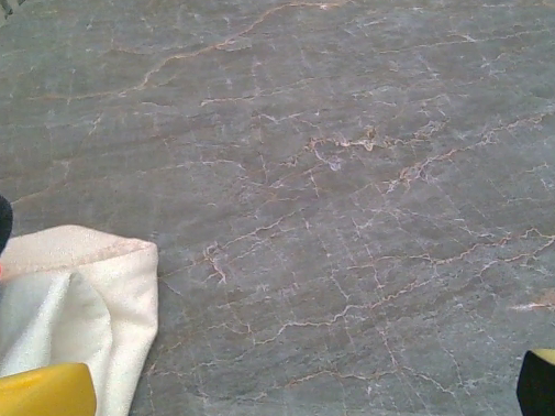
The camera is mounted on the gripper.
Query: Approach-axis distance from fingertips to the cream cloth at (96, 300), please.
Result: Approximately 2.6in
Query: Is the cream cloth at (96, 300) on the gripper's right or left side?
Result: Left
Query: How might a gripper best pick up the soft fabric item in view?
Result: Pinch a raised fold gently, then lift
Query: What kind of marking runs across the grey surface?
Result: Pale and rust-coloured veins
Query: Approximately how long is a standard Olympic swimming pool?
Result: 50 metres
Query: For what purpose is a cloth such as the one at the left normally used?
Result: Wiping or drying things
